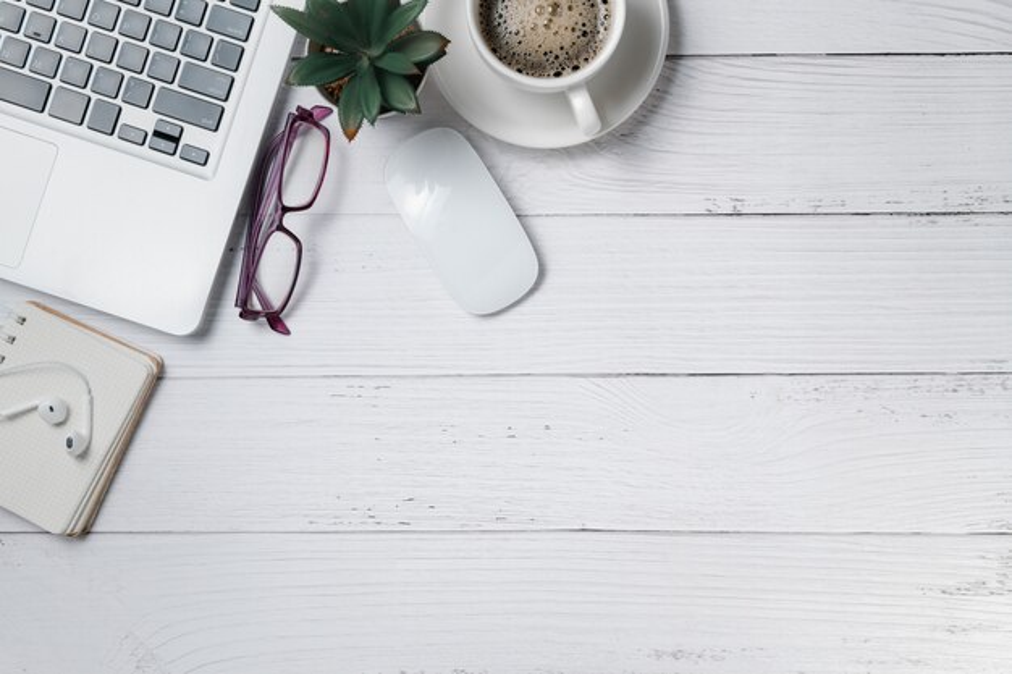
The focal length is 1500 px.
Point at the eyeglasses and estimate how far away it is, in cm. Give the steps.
Pixel: (272, 210)
Opposite edges: (256, 319), (307, 110)
Span in pixels = sqrt((307 - 256)^2 + (319 - 110)^2) = 215 px
Real span: about 13.0 cm
Distance = focal length * real span / span in pixels = 1500 * 13.0 / 215 = 90.7 cm
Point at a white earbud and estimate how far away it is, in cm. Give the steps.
Pixel: (80, 435)
Opposite edges: (73, 456), (91, 396)
Span in pixels = sqrt((91 - 73)^2 + (456 - 396)^2) = 63 px
Real span: about 3.7 cm
Distance = focal length * real span / span in pixels = 1500 * 3.7 / 63 = 88.1 cm
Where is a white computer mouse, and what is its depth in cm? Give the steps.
Pixel: (461, 222)
Opposite edges: (411, 139), (511, 303)
Span in pixels = sqrt((511 - 411)^2 + (303 - 139)^2) = 192 px
Real span: about 11.4 cm
Distance = focal length * real span / span in pixels = 1500 * 11.4 / 192 = 89.1 cm
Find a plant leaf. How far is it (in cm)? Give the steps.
Pixel: (322, 68)
Opposite edges: (288, 76), (358, 60)
Span in pixels = sqrt((358 - 288)^2 + (76 - 60)^2) = 72 px
Real span: about 3.9 cm
Distance = focal length * real span / span in pixels = 1500 * 3.9 / 72 = 81.2 cm
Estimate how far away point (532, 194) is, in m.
0.908
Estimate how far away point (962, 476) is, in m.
0.910
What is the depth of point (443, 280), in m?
0.898
